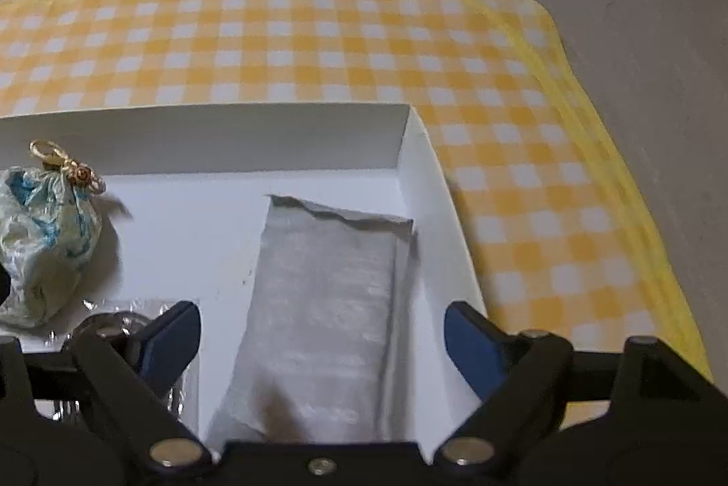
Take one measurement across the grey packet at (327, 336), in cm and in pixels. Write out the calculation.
Physical span ≈ 6.5 cm
Endpoints: (247, 322), (393, 349)
Span in pixels = √((393 − 247)² + (349 − 322)²) = 148 px
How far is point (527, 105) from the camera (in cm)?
35.9
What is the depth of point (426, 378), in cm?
22.0
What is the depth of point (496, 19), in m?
0.423
